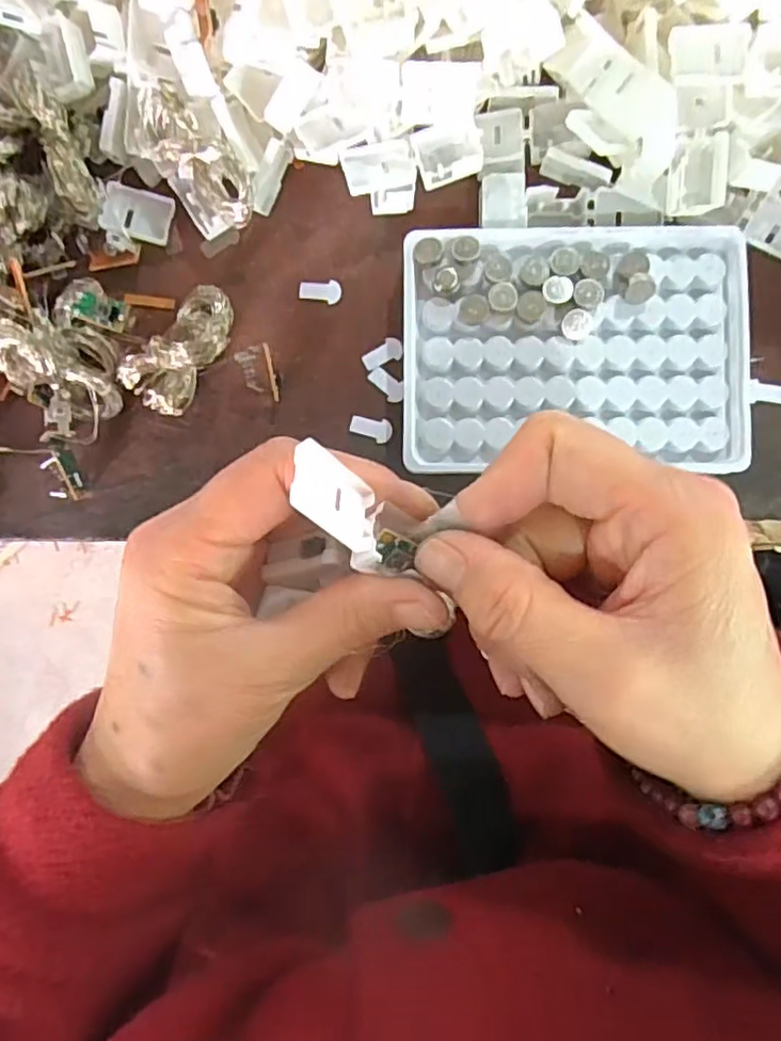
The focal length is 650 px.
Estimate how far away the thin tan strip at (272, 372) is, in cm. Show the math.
Edges: (266, 342), (278, 402)
Actual size ~ 2.4 cm
Size in the image = sqrt((278 - 266)**2 + (402 - 342)**2) = 61 px
Distance from the camera = focal length * actual size / size in the image = 650 * 2.4 / 61 = 25.6 cm
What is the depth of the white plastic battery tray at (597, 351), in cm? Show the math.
Edges: (402, 349), (749, 349)
Actual size ~ 13.6 cm
Size in the image = 749 - 402 = 347 px
Distance from the camera = focal length * actual size / size in the image = 650 * 13.6 / 347 = 25.5 cm
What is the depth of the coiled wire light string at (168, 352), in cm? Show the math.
Edges: (224, 292), (126, 390)
Actual size ~ 5.5 cm
Size in the image = sqrt((224 - 126)**2 + (390 - 292)**2) = 139 px
Distance from the camera = focal length * actual size / size in the image = 650 * 5.5 / 139 = 25.7 cm
